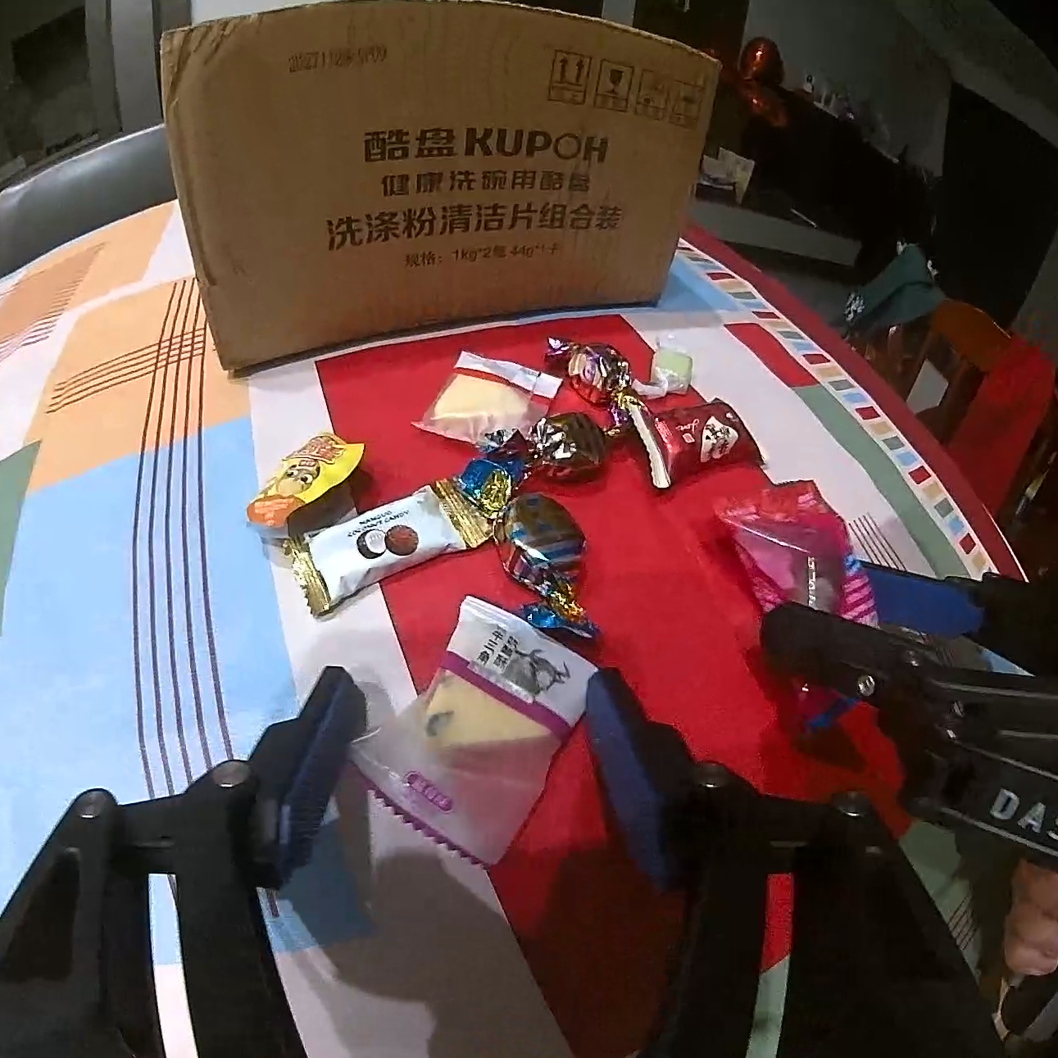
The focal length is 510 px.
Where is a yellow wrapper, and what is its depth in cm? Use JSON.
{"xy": [323, 460], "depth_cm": 14.3}
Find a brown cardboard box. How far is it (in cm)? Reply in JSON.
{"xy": [378, 164], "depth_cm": 13.9}
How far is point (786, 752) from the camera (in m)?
0.118
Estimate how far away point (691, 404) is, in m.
0.200
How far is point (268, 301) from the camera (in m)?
0.169
